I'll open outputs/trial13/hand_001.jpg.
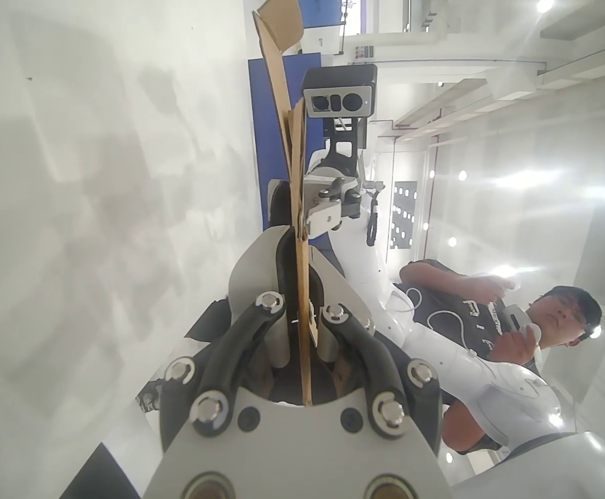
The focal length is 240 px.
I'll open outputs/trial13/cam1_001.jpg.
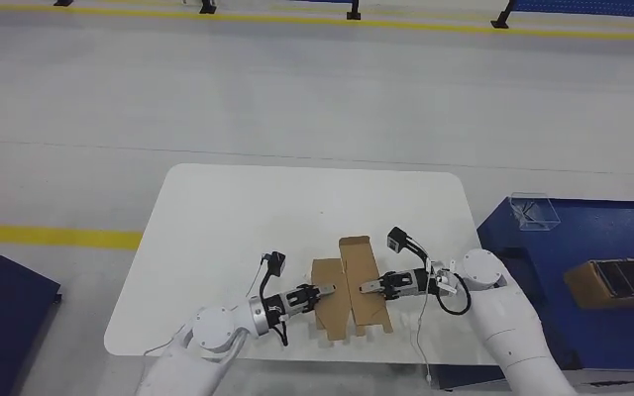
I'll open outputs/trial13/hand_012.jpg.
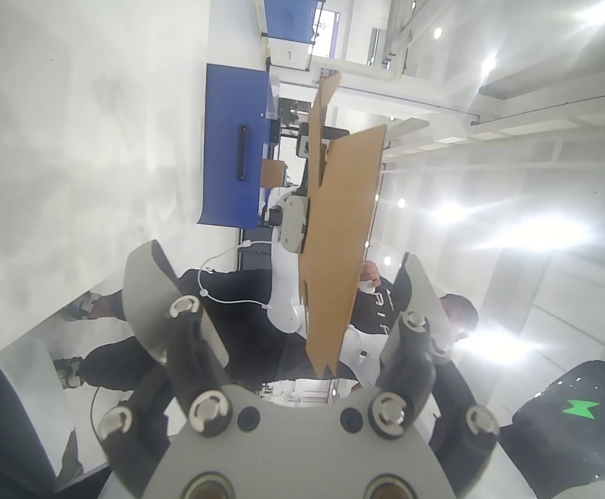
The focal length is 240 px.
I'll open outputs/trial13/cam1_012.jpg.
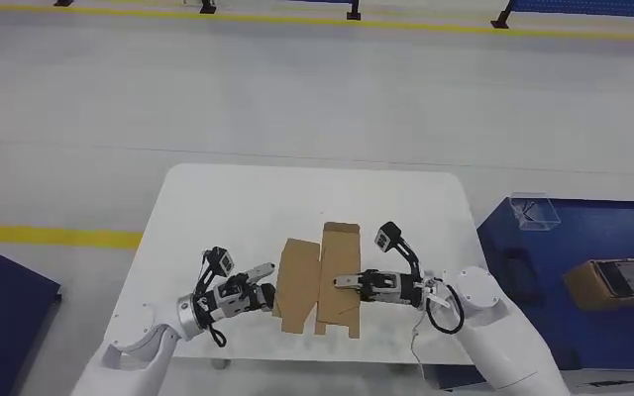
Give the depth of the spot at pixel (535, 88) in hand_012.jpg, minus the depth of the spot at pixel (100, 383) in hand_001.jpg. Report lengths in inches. 161.2 inches
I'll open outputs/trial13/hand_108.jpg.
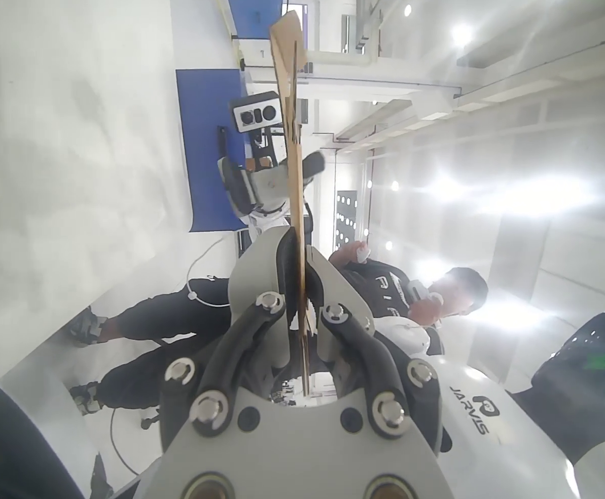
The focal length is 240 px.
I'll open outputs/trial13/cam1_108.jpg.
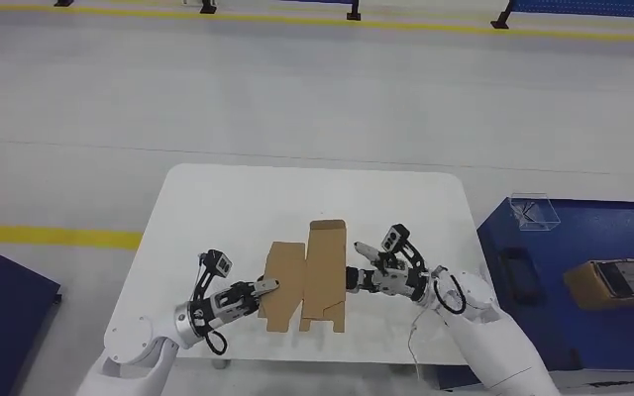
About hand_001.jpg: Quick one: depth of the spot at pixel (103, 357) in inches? 6.5 inches
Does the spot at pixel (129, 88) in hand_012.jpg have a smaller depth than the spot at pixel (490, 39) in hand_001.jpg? Yes
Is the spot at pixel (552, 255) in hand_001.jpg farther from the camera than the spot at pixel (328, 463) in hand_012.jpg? Yes
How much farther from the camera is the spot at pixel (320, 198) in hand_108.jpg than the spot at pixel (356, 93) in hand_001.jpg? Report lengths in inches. 317.3 inches
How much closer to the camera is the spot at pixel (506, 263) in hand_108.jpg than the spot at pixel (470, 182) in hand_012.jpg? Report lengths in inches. 31.5 inches
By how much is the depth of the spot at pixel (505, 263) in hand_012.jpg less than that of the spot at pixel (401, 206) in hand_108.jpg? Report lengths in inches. 89.3 inches
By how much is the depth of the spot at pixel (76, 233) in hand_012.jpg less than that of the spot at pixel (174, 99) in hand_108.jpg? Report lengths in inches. 11.8 inches
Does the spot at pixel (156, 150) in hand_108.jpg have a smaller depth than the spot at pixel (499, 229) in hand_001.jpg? Yes
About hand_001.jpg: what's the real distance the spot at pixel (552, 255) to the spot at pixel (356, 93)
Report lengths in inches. 257.9 inches
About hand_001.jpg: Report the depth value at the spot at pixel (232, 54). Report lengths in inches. 15.9 inches
